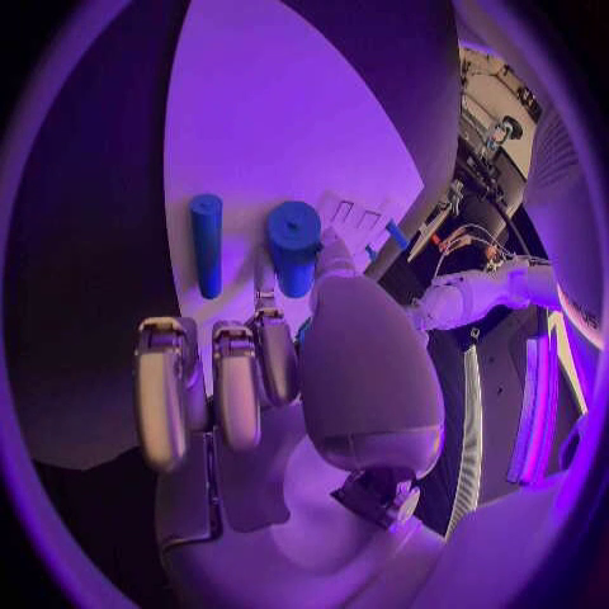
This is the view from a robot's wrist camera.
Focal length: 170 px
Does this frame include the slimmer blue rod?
yes
